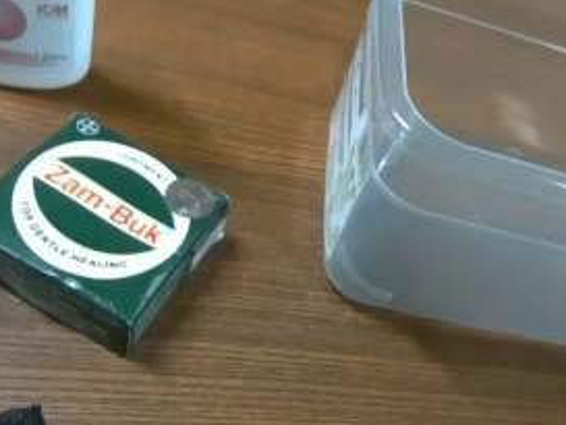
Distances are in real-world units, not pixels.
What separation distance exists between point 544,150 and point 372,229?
180 mm

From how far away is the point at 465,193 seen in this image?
0.200 m

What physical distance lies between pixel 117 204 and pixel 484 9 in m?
0.170

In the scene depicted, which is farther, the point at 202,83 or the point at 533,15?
the point at 202,83

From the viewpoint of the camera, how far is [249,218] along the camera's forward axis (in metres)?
0.279

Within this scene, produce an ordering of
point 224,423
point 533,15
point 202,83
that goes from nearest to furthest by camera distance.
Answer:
point 224,423 → point 533,15 → point 202,83

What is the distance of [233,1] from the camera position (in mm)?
365

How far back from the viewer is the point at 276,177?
296 mm

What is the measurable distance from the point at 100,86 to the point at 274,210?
9.4 centimetres

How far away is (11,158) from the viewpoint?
0.882ft

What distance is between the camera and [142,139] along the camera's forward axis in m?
0.290

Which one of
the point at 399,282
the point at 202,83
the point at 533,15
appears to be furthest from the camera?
the point at 202,83

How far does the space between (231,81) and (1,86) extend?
0.097 meters

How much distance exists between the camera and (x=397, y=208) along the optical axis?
209 millimetres

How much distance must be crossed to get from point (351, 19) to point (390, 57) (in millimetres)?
195

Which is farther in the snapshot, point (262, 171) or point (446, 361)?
point (262, 171)

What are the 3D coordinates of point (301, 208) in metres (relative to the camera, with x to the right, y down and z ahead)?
(0.009, -0.002, 0.289)

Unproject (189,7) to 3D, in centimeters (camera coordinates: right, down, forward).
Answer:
(-4.7, -10.5, 35.3)

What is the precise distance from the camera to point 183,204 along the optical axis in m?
0.243

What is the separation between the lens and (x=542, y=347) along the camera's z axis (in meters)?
0.275

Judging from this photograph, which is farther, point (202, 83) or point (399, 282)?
point (202, 83)

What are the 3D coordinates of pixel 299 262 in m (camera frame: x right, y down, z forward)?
(0.007, 0.020, 0.272)

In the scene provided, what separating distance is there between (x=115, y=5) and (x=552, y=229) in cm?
23.6
